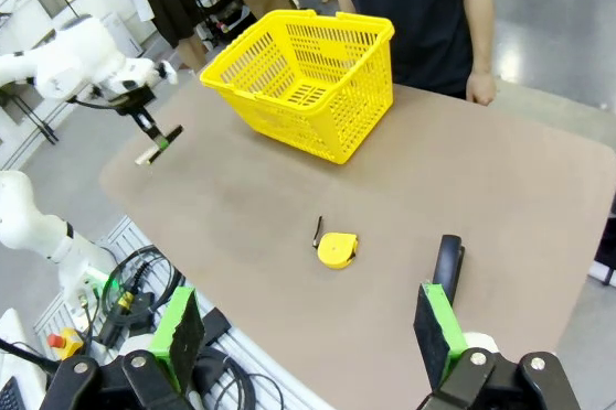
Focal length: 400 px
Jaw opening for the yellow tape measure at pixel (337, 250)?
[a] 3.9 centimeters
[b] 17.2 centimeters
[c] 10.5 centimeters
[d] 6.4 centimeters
d
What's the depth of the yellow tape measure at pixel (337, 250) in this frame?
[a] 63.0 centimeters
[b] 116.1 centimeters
a
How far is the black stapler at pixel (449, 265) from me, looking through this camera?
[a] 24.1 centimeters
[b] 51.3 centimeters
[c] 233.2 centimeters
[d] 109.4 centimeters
b
